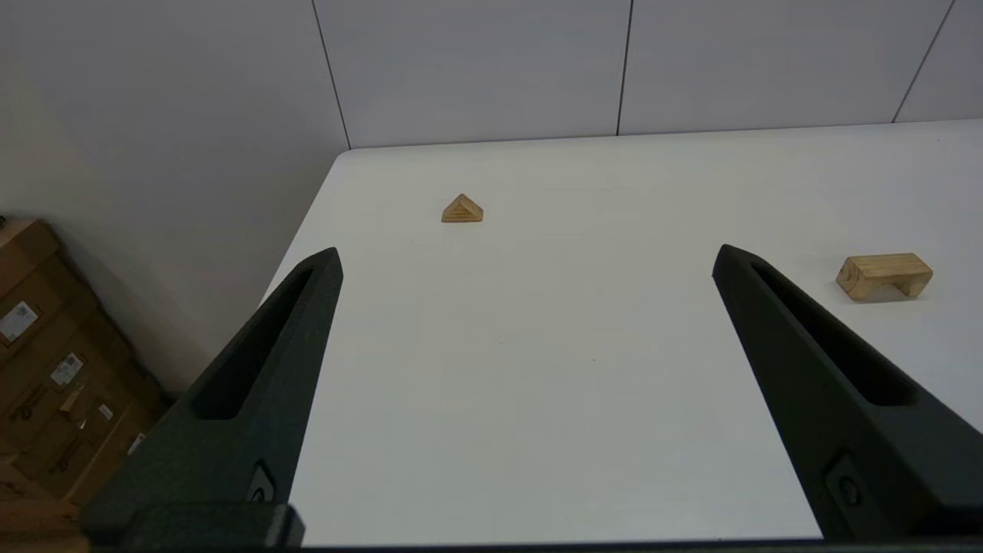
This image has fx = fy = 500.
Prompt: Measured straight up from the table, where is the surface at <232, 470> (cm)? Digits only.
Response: 26.0

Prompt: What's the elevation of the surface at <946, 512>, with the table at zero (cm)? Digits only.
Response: 25.6

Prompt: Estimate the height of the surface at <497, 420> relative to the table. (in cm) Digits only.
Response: 0.0

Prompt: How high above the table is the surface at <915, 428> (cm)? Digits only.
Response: 25.7

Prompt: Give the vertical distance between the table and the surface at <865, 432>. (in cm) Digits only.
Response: 25.5

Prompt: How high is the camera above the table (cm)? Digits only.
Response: 32.0

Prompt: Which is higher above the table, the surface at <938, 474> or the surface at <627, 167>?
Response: surface at <938, 474>

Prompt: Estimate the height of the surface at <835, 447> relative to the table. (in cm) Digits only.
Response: 24.7

